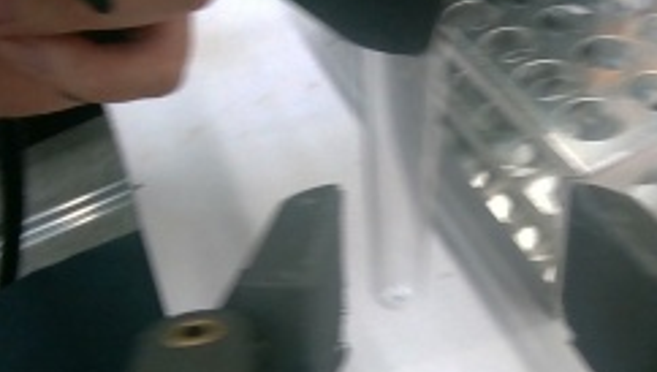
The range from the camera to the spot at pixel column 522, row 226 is 206 mm.
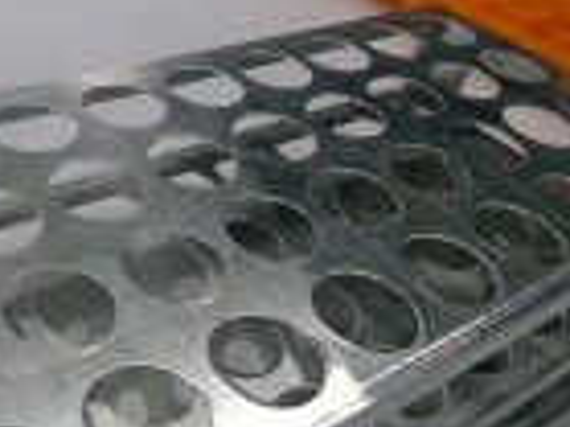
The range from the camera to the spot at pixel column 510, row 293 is 175 mm.
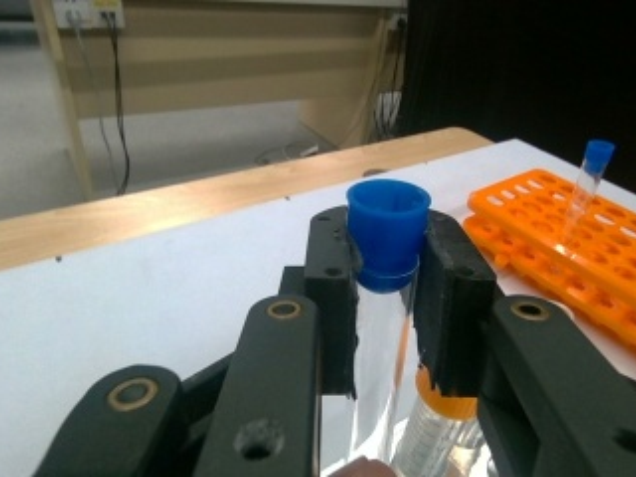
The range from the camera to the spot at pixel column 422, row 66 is 1403 mm.
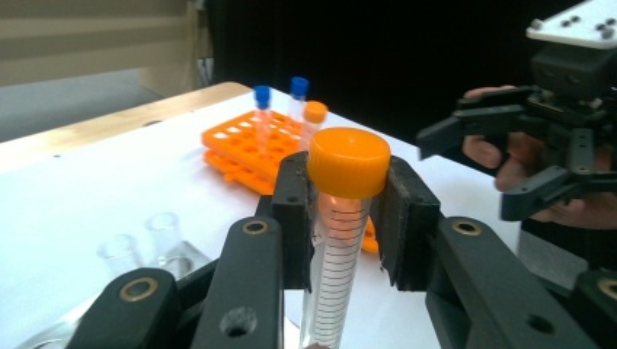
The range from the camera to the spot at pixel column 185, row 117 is 500 mm.
